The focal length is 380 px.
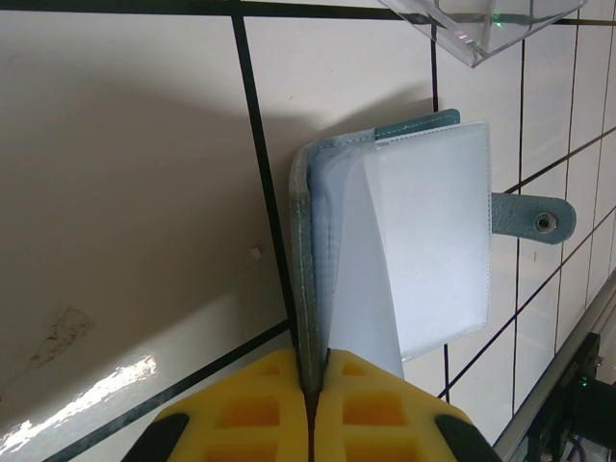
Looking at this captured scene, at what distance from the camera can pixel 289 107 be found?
12.2 cm

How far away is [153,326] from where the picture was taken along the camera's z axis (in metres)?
0.103

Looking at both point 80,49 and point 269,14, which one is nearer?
point 80,49

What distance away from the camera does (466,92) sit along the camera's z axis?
19.2 centimetres

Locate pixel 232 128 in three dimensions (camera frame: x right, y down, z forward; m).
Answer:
(-0.021, -0.030, 0.110)

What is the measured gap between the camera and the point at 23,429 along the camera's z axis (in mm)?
86

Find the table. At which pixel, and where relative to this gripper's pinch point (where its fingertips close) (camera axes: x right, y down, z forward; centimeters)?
(124, 143), offset (-4.5, -5.6, -0.2)

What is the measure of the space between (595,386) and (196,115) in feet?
1.601

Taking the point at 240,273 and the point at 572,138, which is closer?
the point at 240,273

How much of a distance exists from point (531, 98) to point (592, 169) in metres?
0.181

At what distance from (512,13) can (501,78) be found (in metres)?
0.035

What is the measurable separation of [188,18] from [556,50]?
273 millimetres

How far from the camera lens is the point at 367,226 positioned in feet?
0.403

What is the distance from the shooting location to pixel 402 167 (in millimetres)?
130

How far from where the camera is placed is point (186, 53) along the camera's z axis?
0.098 m

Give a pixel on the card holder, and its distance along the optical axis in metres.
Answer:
(414, 250), 0.141 metres

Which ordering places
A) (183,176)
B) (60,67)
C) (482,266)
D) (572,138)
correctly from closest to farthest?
(60,67), (183,176), (482,266), (572,138)

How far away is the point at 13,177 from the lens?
0.078 metres

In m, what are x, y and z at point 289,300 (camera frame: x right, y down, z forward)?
(-0.006, 0.024, 0.134)
